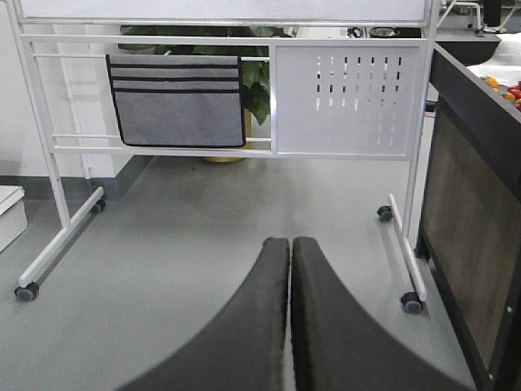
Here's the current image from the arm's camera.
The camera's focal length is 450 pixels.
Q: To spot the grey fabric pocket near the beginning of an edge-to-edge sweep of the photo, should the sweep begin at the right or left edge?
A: left
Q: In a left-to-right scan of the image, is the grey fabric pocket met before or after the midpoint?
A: before
